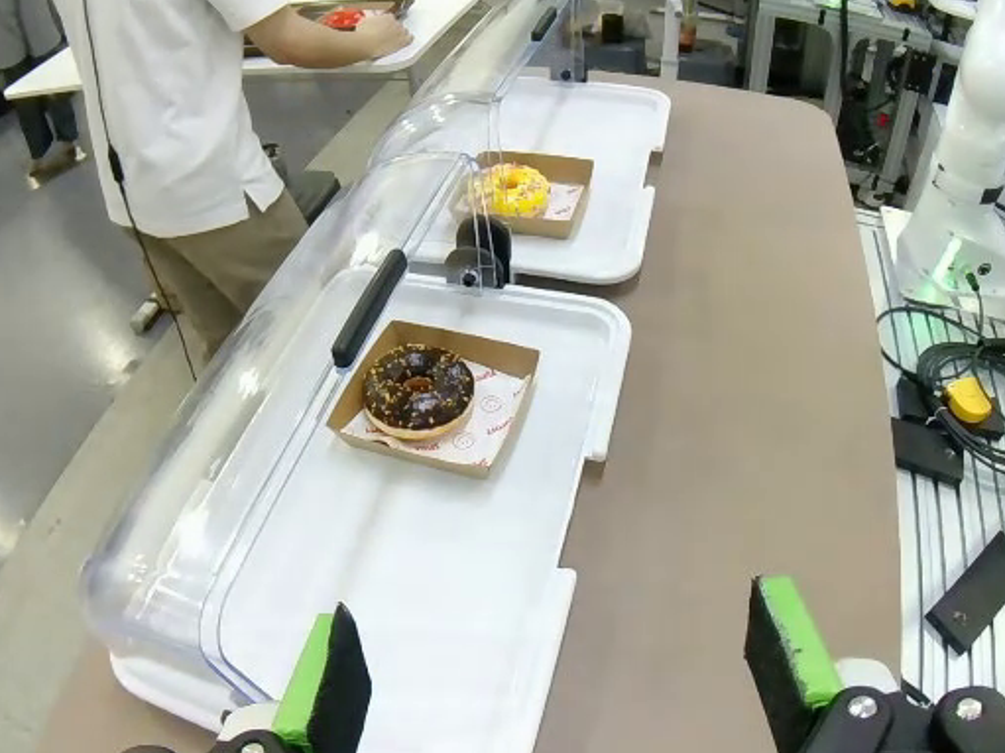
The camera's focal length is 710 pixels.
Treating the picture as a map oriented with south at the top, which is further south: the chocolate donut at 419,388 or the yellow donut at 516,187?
The yellow donut
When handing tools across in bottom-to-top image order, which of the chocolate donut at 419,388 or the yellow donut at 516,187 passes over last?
The yellow donut
